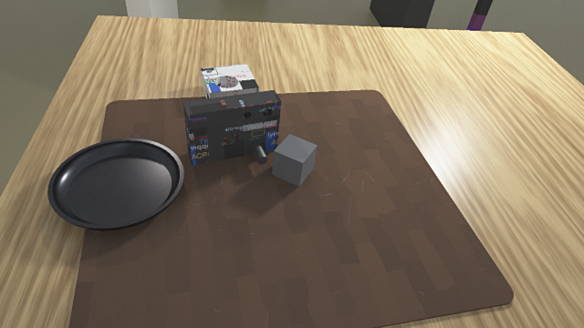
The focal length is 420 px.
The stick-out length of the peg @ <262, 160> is 1.2 in.
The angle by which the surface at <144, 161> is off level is 1 deg.
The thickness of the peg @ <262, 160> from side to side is 0.5 in.
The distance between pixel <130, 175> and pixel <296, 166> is 7.5 in.
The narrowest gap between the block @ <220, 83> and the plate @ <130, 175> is 4.5 in.
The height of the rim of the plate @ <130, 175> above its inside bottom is 0.5 in.
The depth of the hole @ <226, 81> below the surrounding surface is 0.6 in.
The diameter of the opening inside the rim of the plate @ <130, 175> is 5.2 in.
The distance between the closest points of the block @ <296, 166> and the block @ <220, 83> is 4.9 in.
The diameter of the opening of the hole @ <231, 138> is 0.7 in.
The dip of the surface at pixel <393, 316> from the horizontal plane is 0 deg.
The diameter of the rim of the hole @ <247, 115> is 0.4 in.
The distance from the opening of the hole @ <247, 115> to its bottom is 0.3 in.
